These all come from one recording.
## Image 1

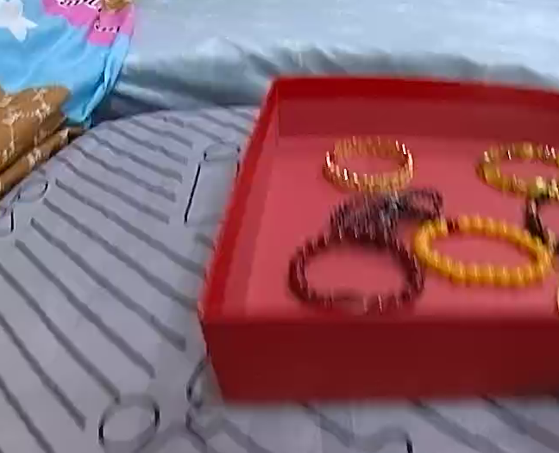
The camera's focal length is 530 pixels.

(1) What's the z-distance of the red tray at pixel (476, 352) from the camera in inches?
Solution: 6.6 inches, roughly.
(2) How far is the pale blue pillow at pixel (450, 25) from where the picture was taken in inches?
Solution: Its depth is about 21.7 inches.
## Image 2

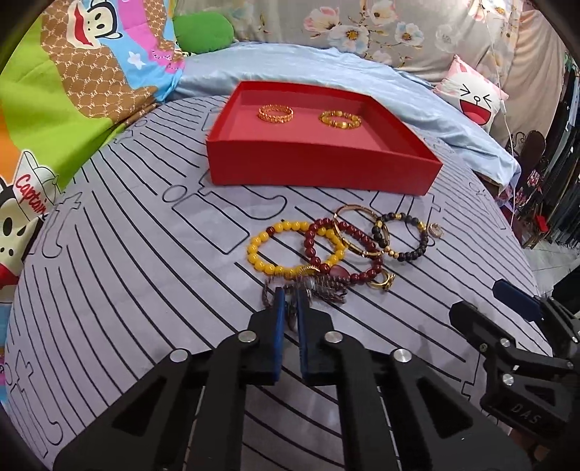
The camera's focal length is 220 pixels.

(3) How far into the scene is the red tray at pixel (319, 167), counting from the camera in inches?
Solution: I'd say 7.7 inches.
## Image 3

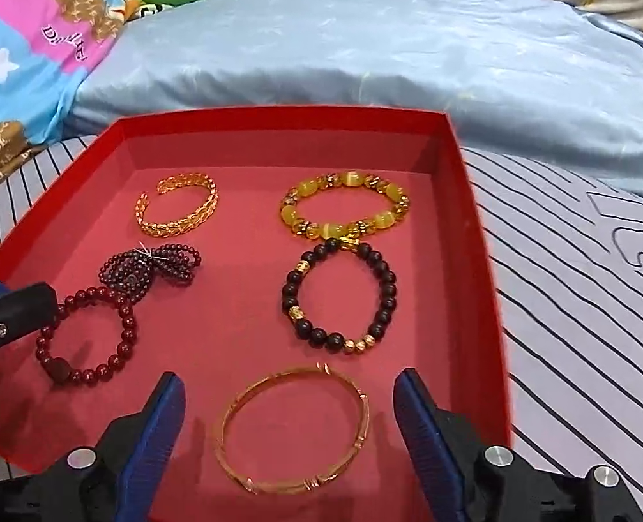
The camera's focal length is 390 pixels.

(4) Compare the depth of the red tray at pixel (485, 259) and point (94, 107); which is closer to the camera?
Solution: Closer: the red tray at pixel (485, 259)
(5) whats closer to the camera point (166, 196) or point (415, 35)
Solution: Should be point (166, 196).
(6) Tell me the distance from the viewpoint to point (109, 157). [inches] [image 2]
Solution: Approximately 8.8 inches.
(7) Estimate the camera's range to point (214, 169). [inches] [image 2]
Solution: Around 7.4 inches.
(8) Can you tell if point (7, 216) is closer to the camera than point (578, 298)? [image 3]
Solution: no
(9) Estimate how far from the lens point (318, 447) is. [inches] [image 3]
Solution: Roughly 5.6 inches.
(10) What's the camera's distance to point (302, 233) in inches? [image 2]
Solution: Estimated at 7.1 inches.
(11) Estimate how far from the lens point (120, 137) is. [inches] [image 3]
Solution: It's 10.4 inches away.
